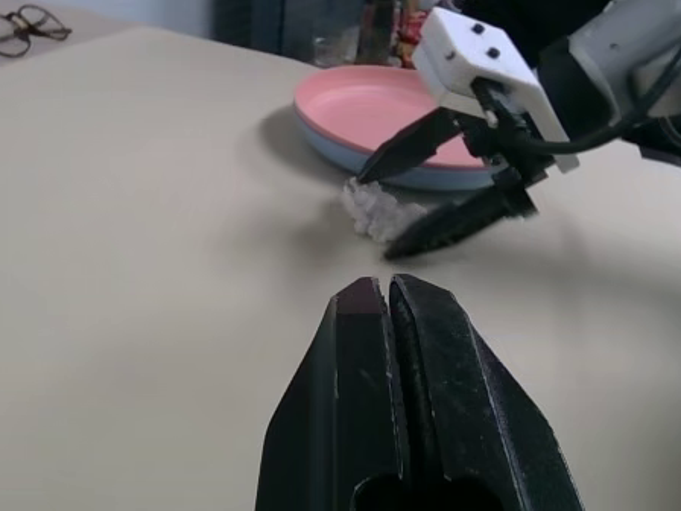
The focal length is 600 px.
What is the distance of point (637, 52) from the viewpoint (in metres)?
0.29

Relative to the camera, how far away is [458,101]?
284mm

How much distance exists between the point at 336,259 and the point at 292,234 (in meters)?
0.03

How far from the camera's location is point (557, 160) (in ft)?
1.04

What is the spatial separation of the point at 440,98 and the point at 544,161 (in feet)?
0.23

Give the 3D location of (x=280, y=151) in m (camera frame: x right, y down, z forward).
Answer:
(-0.044, -0.076, 0.437)

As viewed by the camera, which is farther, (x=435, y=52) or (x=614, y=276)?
(x=614, y=276)

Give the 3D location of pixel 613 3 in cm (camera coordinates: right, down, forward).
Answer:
(14.2, -13.1, 30.7)

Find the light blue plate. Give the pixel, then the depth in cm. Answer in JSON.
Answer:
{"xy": [345, 157], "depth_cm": 41.1}

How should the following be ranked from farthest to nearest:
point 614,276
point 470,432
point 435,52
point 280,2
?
point 280,2
point 614,276
point 435,52
point 470,432

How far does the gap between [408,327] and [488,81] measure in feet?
0.73

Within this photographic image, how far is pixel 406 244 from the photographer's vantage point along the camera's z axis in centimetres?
33.6

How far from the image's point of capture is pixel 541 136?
0.29 metres

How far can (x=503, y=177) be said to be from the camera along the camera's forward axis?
1.050 ft

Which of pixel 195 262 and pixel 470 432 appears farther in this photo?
pixel 195 262

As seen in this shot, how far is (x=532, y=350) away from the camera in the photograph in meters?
0.29

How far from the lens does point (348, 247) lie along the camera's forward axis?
343 mm
